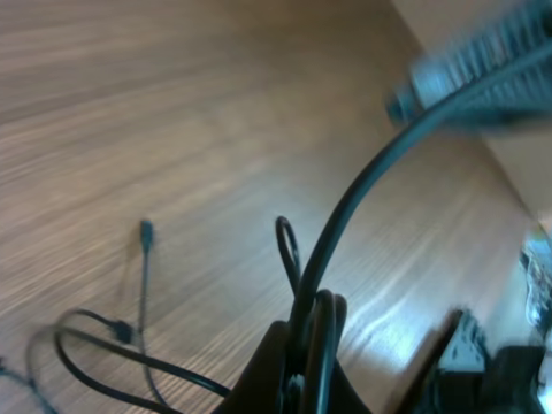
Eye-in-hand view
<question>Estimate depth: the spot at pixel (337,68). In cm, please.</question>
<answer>62.6 cm.</answer>
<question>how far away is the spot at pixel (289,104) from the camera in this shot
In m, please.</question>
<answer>0.542 m.</answer>
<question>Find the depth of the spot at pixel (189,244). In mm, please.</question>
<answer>403 mm.</answer>
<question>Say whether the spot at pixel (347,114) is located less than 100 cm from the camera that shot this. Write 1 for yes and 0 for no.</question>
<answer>1</answer>
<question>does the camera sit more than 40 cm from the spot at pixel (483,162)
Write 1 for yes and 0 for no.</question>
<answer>1</answer>
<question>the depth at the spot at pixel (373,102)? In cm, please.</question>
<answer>63.9 cm.</answer>
